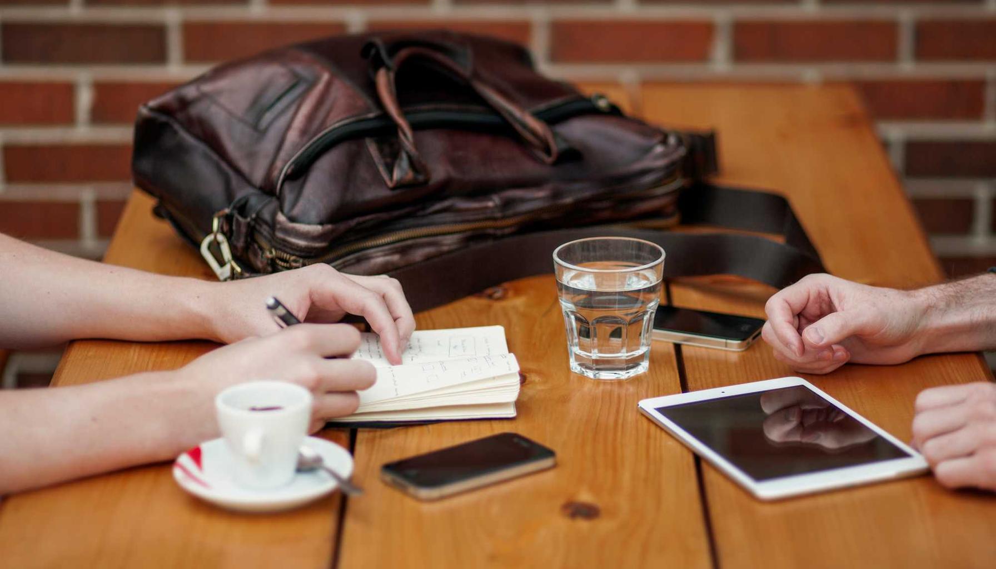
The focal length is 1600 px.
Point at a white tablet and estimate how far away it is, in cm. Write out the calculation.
Location: (783, 438)
Opposite edges: (640, 408), (926, 467)
Span in the image = √((926 − 640)² + (467 − 408)²) = 292 px
True span ≈ 19.2 cm
Depth = focal length × true span ÷ span in the image = 1600 × 19.2 ÷ 292 = 105.2 cm
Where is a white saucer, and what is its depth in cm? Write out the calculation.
Location: (233, 496)
Opposite edges: (173, 477), (349, 477)
Span in the image = 349 − 173 = 176 px
True span ≈ 10.7 cm
Depth = focal length × true span ÷ span in the image = 1600 × 10.7 ÷ 176 = 97.3 cm
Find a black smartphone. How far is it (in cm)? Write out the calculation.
Location: (468, 467)
Opposite edges: (384, 480), (552, 450)
Span in the image = √((552 − 384)² + (480 − 450)²) = 171 px
True span ≈ 10.8 cm
Depth = focal length × true span ÷ span in the image = 1600 × 10.8 ÷ 171 = 101.1 cm
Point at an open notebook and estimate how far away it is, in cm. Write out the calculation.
Location: (441, 378)
Opposite edges: (335, 419), (517, 368)
Span in the image = √((517 − 335)² + (419 − 368)²) = 189 px
True span ≈ 13.0 cm
Depth = focal length × true span ÷ span in the image = 1600 × 13.0 ÷ 189 = 110.1 cm
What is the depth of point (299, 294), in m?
1.16
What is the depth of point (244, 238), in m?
1.29
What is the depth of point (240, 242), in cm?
128.9
